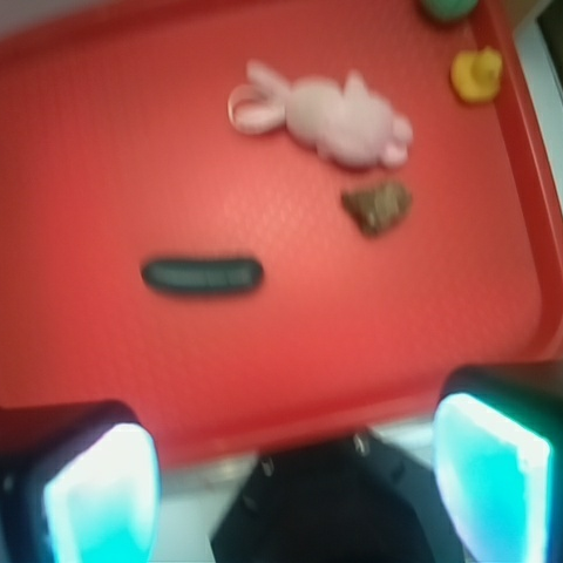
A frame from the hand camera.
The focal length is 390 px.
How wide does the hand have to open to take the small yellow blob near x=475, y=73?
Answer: About 3.1 cm.
